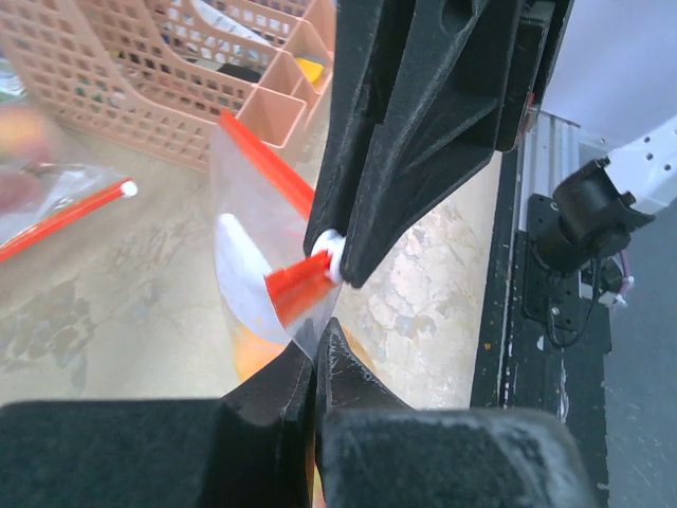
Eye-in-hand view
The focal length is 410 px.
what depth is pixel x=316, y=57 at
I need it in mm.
Approximately 606mm.
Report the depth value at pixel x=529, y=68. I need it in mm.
Approximately 133mm.
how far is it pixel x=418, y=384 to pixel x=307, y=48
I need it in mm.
Approximately 489mm.
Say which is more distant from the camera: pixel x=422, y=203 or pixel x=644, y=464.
Pixel x=644, y=464.
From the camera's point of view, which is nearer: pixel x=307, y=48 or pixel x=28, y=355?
Pixel x=28, y=355.
